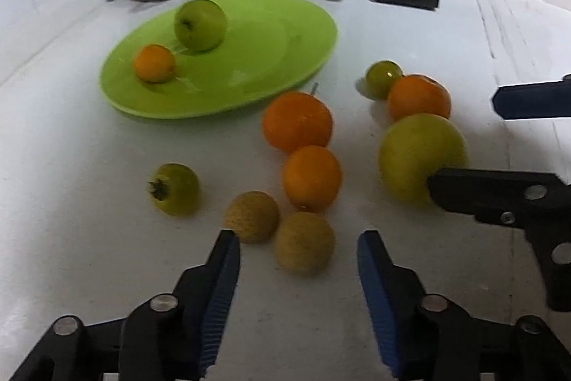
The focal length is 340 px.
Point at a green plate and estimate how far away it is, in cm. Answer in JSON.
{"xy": [279, 39], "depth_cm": 31.5}
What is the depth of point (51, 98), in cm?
29.1
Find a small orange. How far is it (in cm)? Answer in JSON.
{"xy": [312, 174], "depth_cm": 17.1}
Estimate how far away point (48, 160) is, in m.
0.226
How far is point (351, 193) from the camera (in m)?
0.193
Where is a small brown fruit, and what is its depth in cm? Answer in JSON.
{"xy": [254, 214], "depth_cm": 16.2}
